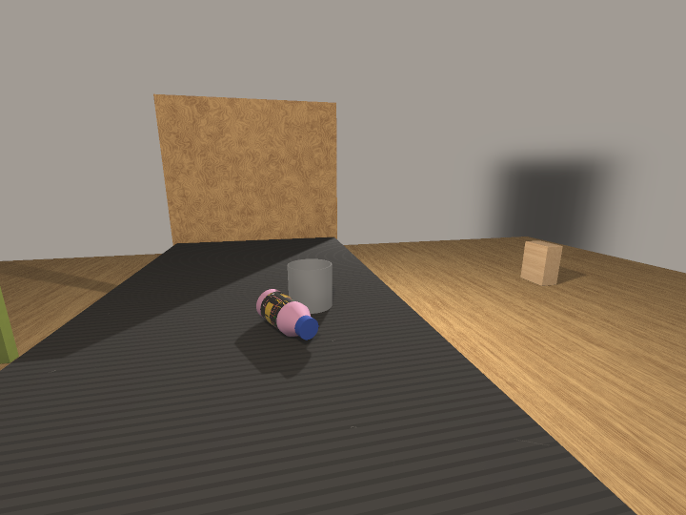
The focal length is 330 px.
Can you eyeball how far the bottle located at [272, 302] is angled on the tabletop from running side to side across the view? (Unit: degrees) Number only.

52

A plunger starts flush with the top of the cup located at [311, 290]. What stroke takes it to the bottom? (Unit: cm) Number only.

7

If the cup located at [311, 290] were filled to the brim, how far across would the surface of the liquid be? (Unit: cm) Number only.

7

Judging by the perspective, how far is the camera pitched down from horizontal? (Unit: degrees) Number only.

14

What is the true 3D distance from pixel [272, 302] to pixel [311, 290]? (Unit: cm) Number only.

8

